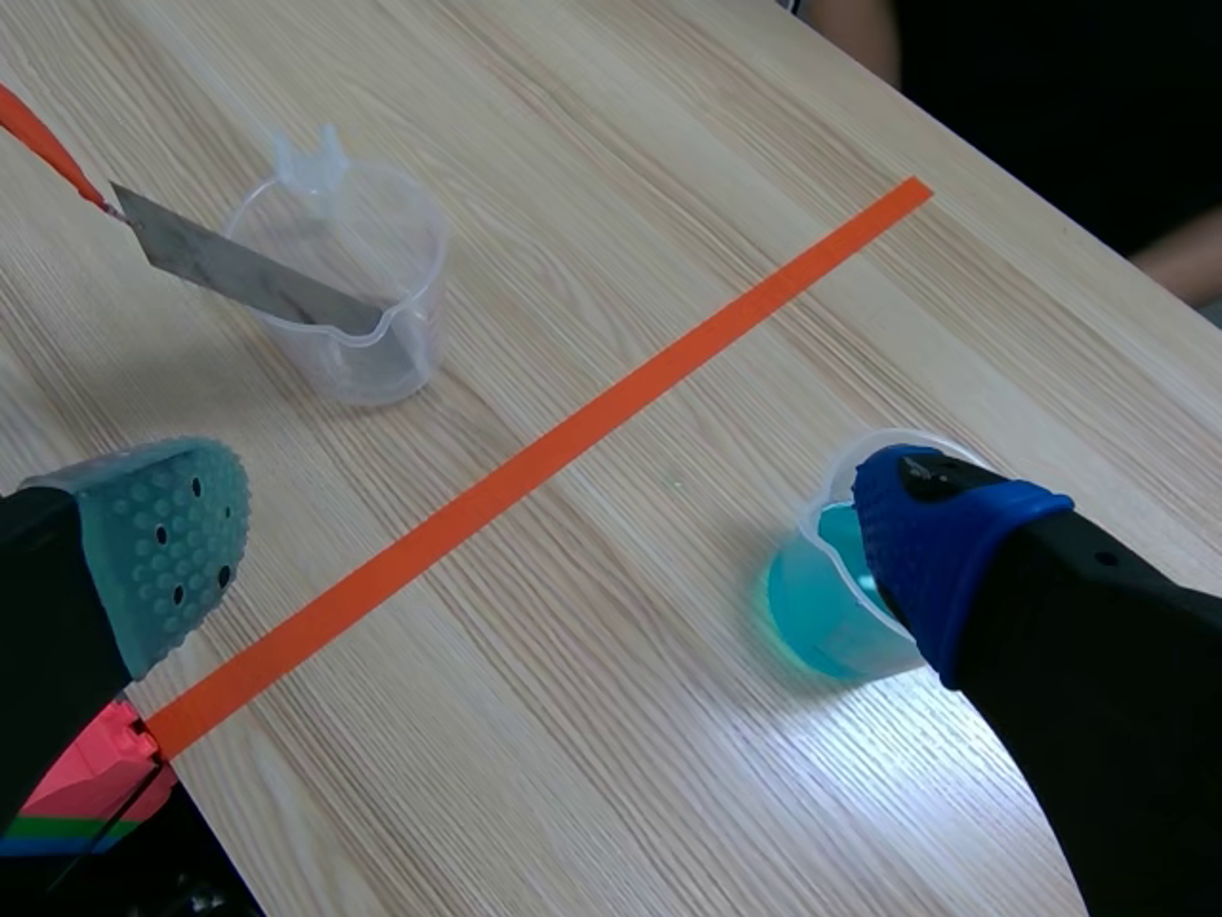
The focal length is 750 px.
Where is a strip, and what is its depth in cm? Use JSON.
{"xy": [188, 717], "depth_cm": 30.5}
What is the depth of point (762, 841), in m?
0.310
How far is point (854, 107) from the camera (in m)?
0.531
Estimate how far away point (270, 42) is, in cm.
49.1
